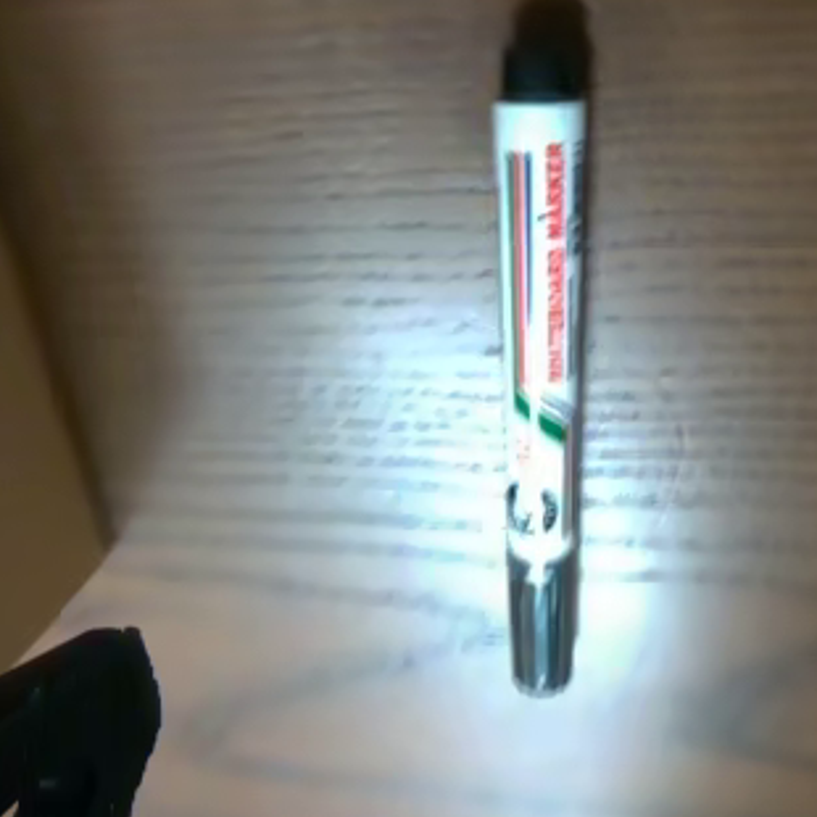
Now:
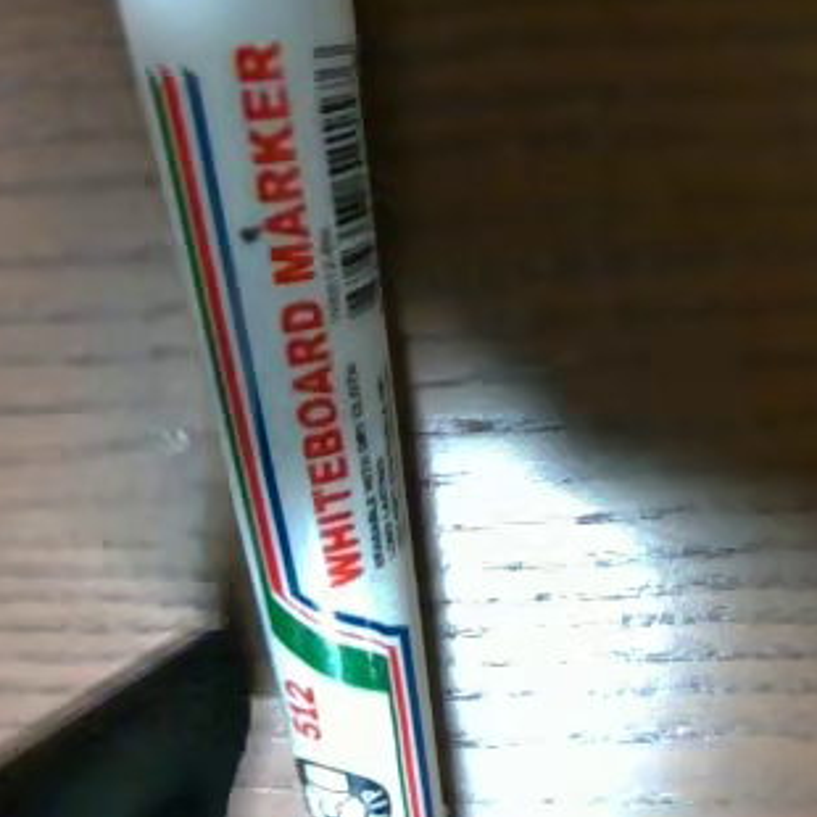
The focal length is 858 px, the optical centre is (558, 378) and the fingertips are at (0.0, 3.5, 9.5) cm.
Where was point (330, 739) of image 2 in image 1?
[534, 466]
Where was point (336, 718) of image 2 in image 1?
[538, 453]
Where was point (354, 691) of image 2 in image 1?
[548, 439]
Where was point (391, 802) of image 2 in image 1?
[557, 511]
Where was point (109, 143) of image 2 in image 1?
[456, 174]
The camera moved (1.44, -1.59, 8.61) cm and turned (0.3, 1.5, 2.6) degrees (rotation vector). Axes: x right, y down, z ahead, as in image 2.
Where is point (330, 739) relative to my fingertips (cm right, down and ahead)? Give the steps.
Match in image 1: (534, 466)
Lens distortion: small
Corrected for the turn = (534, 466) rotated by (-0.3, -1.5, -2.6) degrees = (516, 472)
Disparity in y = 472 - 739 = -267 px
Pixels from centre = 472 - 378 = 94 px
Depth = (focal length · move down - pixels from centre · move ahead) / disparity = (858 · (-1.59) - 94 · 8.61) / (-267) = (-1364.22 - 809.34) / (-267) = -2173.56 / (-267) = 8.1 cm
Right of the camera = (x - centre x) · depth / focal length = (330 - 558) · 8.1 / 858 = -2.2 cm
Down from the camera = (y - centre y) · depth / focal length = (739 - 378) · 8.1 / 858 = 3.4 cm
Offset = (right, down, depth) - fingertips = (-2.2, 3.4, 8.1) - (0.0, 3.5, 9.5) = (-2.2, -0.1, -1.4) cm
Is that point where the fingertips would close? maybe
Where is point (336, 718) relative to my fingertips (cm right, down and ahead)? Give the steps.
Match in image 1: (538, 453)
Lens distortion: small
Corrected for the turn = (538, 453) rotated by (-0.3, -1.5, -2.6) degrees = (519, 459)
Disparity in y = 459 - 718 = -259 px
Pixels from centre = 459 - 378 = 81 px
Depth = (focal length · move down - pixels from centre · move ahead) / disparity = (858 · (-1.59) - 81 · 8.61) / (-259) = (-1364.22 - 697.41) / (-259) = -2061.63 / (-259) = 8.0 cm
Right of the camera = (x - centre x) · depth / focal length = (336 - 558) · 8.0 / 858 = -2.1 cm
Down from the camera = (y - centre y) · depth / focal length = (718 - 378) · 8.0 / 858 = 3.2 cm
Offset = (right, down, depth) - fingertips = (-2.1, 3.2, 8.0) - (0.0, 3.5, 9.5) = (-2.1, -0.3, -1.5) cm
Is that point where the fingertips would close? maybe
